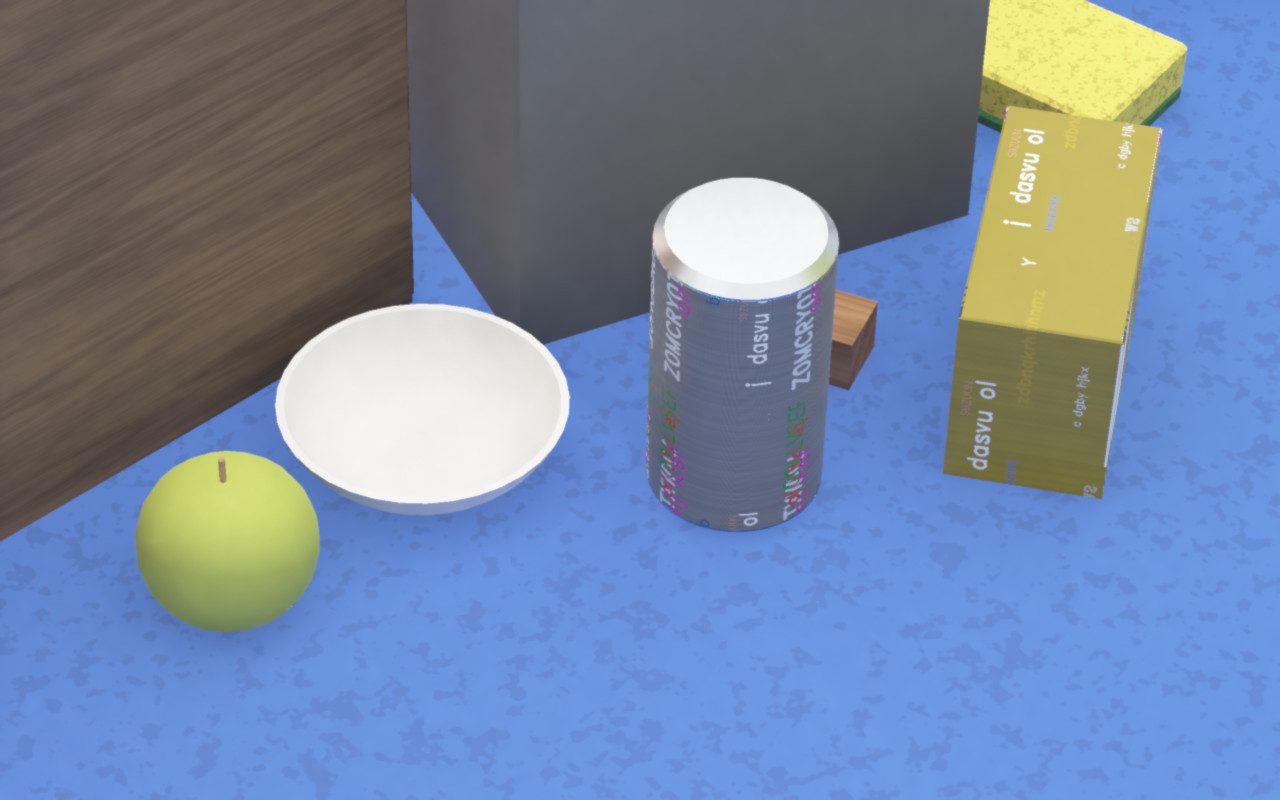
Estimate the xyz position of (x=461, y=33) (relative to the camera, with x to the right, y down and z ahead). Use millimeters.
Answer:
(-67, -138, 1436)

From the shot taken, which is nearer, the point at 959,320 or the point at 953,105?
the point at 959,320

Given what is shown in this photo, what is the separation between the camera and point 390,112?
143.0 centimetres

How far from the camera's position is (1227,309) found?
150.8 centimetres

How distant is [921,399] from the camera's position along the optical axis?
146.6 cm

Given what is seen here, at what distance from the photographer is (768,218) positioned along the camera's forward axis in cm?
135.4

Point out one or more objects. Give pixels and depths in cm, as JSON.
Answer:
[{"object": "box", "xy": [1051, 302], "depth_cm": 138.8}]

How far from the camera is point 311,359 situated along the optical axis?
1437mm

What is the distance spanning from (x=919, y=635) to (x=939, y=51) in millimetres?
245

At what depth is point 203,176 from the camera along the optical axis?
4.504 feet

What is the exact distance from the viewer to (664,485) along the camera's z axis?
140.7 centimetres

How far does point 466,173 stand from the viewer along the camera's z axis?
147.8 centimetres

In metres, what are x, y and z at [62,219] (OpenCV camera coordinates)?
(-0.202, -0.063, 1.331)

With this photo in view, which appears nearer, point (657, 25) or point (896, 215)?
point (657, 25)

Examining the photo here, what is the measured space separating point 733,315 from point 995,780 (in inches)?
7.31

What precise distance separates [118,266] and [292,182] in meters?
0.080

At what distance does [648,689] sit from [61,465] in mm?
235

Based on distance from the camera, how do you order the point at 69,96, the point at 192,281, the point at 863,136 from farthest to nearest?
the point at 863,136, the point at 192,281, the point at 69,96
